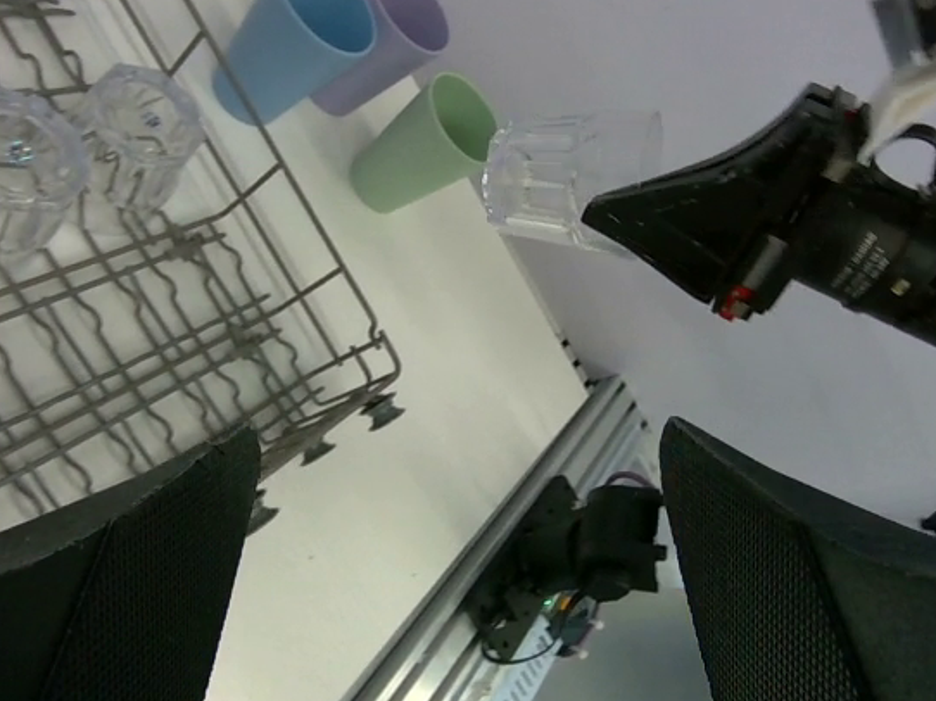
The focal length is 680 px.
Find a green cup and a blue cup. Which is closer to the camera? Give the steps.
Green cup: at (434, 144), depth: about 55.8 cm
Blue cup: at (296, 26), depth: about 47.0 cm
Comparison: 47.0 < 55.8
Closer: blue cup
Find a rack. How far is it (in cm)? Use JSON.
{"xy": [54, 380], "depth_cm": 40.5}
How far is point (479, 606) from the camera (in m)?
0.59
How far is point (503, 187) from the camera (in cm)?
39.1
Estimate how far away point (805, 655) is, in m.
0.08
